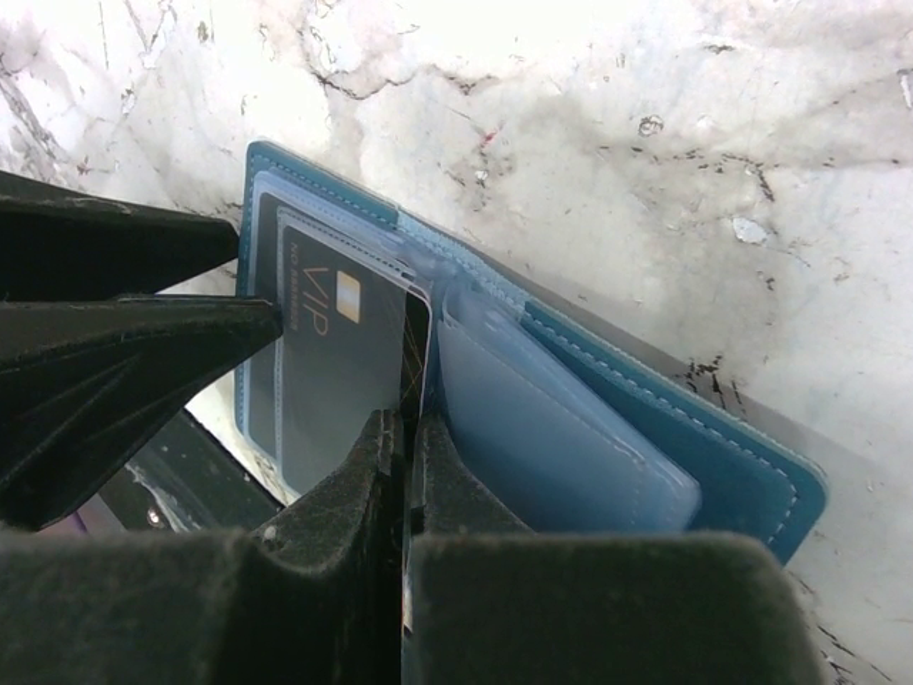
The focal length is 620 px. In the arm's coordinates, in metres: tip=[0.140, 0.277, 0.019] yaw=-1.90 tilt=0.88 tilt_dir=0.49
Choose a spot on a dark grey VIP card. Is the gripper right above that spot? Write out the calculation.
Dark grey VIP card: pixel (354, 338)
Where the gripper would land: (438, 412)
Offset right in the image ≈ -0.017 m
Offset up in the image ≈ 0.019 m
Image right, in the arm's axes = (cos(yaw), sin(yaw)) = (cos(-1.90), sin(-1.90)) = (-0.323, -0.946)
Image up, in the arm's axes = (-sin(yaw), cos(yaw)) = (0.946, -0.323)
Move = offset right * image right + offset up * image up = -0.017 * (-0.323, -0.946) + 0.019 * (0.946, -0.323) = (0.023, 0.010) m
Target = tip + move = (0.140, 0.277) + (0.023, 0.010) = (0.163, 0.287) m
Distance to move = sqrt(0.023^2 + 0.010^2) = 0.025 m
Lined up (within 0.02 m)? 0.025 >= 0.02, so no
